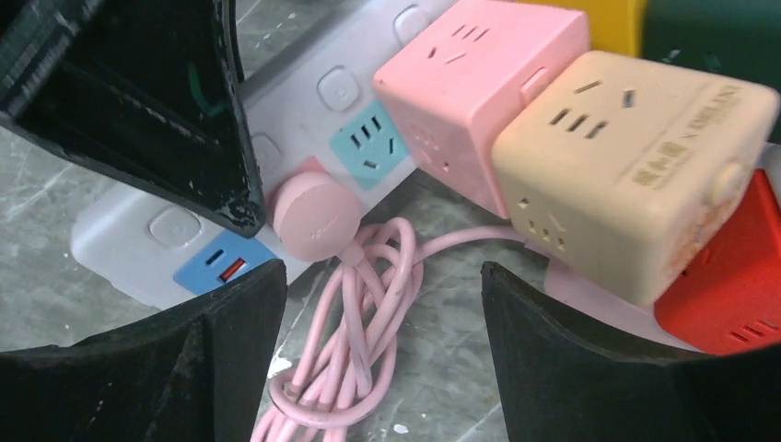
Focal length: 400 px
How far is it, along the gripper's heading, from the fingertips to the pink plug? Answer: roughly 2.3 centimeters
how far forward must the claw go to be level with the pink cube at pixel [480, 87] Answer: roughly 3.5 centimeters
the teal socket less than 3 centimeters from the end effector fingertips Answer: no
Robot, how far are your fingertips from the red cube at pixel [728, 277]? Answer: roughly 13.4 centimeters
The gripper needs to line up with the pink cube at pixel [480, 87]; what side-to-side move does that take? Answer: right 3.3 centimeters
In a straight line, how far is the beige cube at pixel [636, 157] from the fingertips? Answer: roughly 8.9 centimeters
